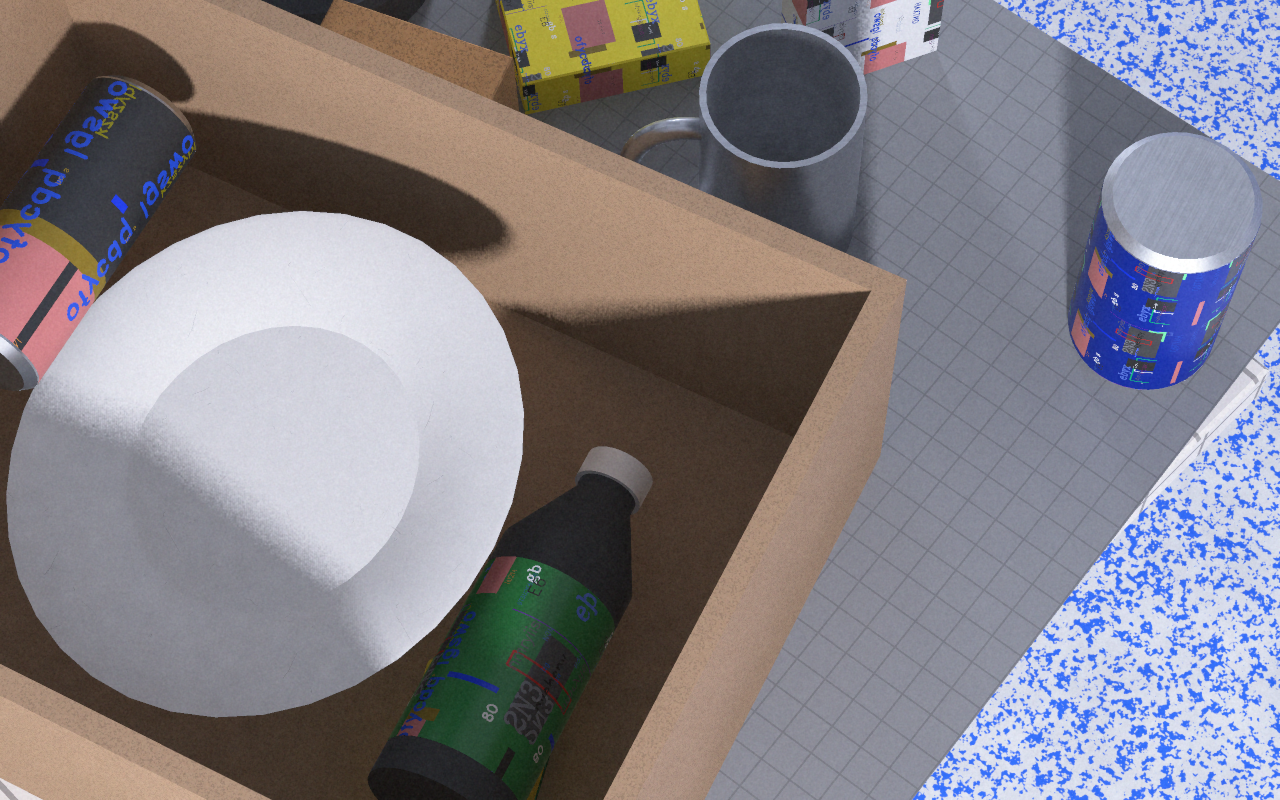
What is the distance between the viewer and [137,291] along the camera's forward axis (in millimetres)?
1152

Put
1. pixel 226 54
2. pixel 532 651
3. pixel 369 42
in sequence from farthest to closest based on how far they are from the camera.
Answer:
pixel 369 42 → pixel 226 54 → pixel 532 651

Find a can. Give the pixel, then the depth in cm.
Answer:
(1163, 259), 112.2 cm

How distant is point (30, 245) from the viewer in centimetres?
111.7

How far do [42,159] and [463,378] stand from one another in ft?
0.664

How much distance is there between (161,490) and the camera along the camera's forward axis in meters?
1.124

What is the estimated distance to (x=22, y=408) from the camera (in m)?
1.234

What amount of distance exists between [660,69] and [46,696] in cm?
44.9

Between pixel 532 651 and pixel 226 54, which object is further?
pixel 226 54

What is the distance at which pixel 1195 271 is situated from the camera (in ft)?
3.683

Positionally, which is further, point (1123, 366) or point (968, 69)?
point (968, 69)

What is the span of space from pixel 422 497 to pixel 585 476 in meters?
0.085

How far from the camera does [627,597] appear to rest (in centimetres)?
112.4

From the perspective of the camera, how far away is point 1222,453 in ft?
7.262

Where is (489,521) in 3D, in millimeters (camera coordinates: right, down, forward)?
(-58, 47, 1071)

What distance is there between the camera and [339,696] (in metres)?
1.175

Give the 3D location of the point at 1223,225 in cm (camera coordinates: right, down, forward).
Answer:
(23.8, -7.1, 112.7)

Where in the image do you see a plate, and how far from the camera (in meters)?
(265,464), 1.118 meters

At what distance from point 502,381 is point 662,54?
0.808 feet
